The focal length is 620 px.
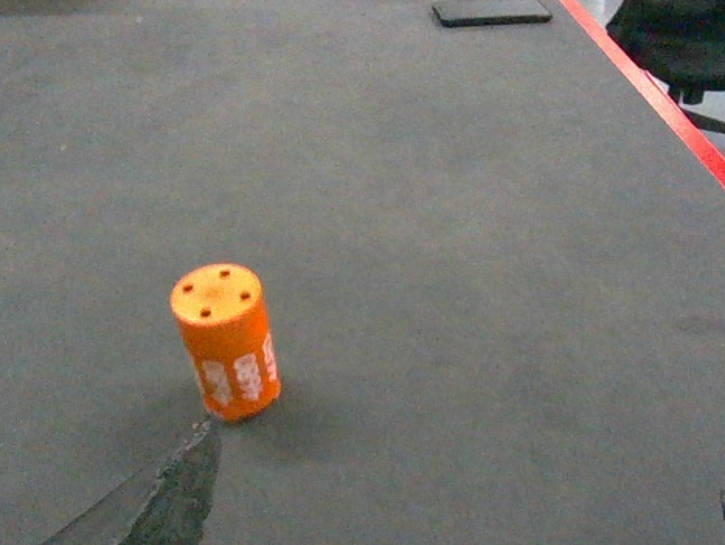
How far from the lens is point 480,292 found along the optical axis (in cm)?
43.5

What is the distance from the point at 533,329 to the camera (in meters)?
0.40

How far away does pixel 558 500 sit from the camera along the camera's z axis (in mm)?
305

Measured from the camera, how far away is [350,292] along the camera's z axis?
1.435 ft

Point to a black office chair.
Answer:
(707, 38)

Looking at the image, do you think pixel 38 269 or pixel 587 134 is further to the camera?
pixel 587 134

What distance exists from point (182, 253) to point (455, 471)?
27.2cm

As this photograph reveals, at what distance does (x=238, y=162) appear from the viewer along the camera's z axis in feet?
1.96

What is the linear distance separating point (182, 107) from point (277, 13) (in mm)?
348

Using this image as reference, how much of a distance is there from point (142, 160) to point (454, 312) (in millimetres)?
351

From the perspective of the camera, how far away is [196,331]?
0.30m

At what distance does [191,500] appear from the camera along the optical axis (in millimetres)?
92

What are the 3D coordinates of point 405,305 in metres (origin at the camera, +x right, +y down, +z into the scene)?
(0.030, 0.023, 0.427)

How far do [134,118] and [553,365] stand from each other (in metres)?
0.52

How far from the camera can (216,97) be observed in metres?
0.72

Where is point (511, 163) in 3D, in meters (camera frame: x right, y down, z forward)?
(0.142, -0.103, 0.589)

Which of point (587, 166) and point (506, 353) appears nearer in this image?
point (506, 353)

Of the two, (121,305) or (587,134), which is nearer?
(121,305)
